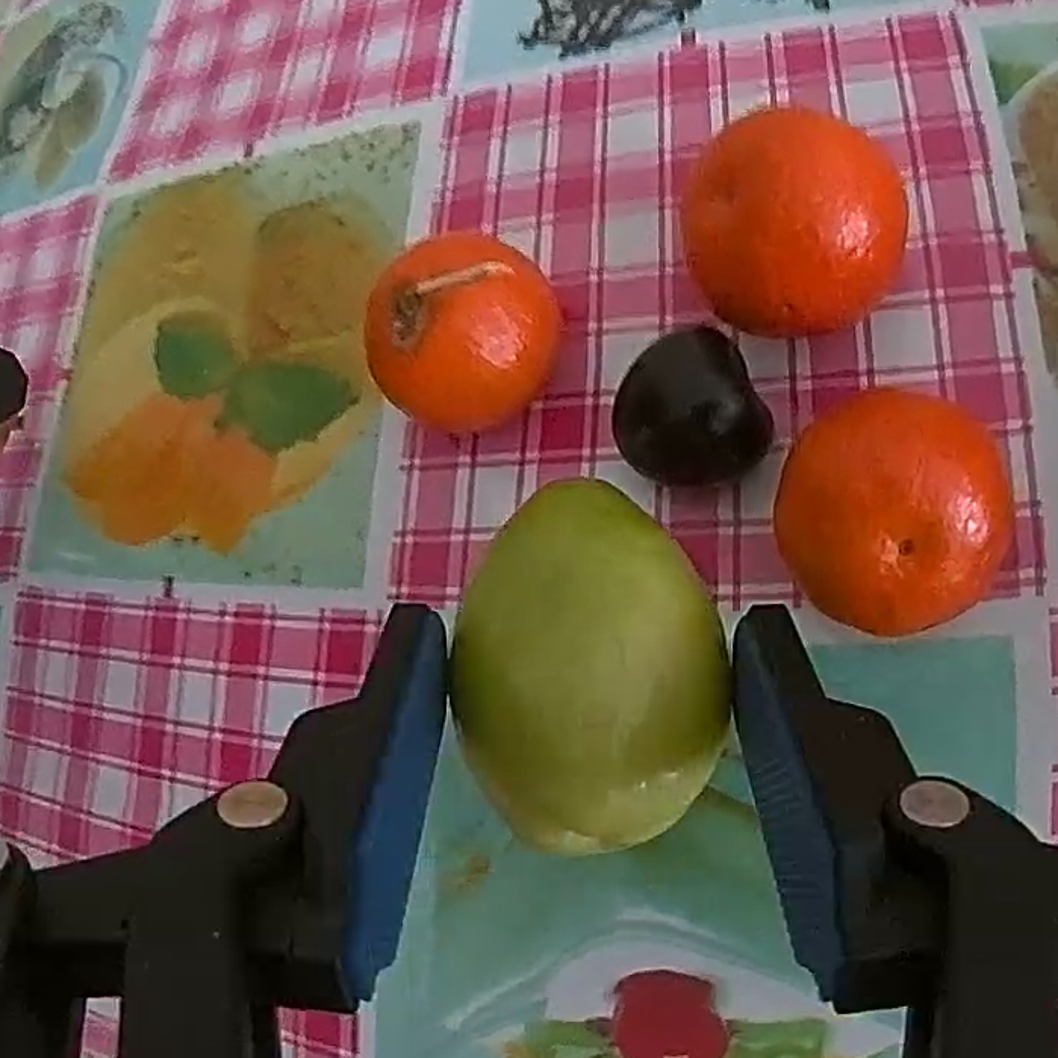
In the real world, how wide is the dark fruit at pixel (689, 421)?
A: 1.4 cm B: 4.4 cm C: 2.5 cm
C
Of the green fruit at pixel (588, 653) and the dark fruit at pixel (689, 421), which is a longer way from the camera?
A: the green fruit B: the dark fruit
B
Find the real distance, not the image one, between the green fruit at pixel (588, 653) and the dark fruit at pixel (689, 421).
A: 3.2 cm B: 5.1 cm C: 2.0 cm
B
